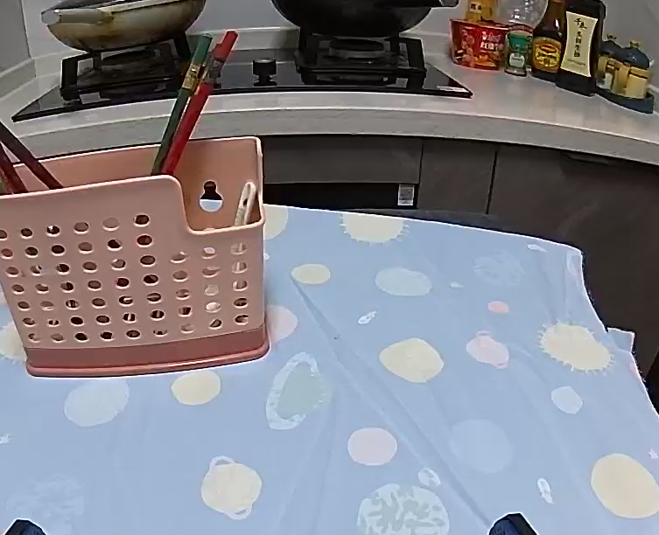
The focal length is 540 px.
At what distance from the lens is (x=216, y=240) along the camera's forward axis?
328mm

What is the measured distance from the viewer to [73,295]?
32.5 cm

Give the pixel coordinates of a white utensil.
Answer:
(245, 201)

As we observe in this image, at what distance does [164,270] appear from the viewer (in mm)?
329

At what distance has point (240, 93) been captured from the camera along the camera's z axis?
0.80 m

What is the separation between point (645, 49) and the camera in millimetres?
1049

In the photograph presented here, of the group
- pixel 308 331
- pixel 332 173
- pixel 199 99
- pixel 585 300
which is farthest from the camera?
pixel 332 173

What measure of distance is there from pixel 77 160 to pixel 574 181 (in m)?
0.76

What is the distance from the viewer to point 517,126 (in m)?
0.77

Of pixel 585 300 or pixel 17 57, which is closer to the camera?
pixel 585 300

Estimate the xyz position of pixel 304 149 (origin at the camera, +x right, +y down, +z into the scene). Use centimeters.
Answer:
(-3.4, -17.2, 77.7)

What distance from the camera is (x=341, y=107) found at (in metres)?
0.74

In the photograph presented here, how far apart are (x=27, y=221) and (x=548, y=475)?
1.168 ft

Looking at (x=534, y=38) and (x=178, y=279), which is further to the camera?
(x=534, y=38)

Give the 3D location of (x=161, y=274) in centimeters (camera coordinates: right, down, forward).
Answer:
(-10.5, 0.2, 33.0)

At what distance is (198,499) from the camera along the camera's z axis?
0.28 meters

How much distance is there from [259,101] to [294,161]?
103 mm

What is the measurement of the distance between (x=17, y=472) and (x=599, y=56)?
4.061 feet
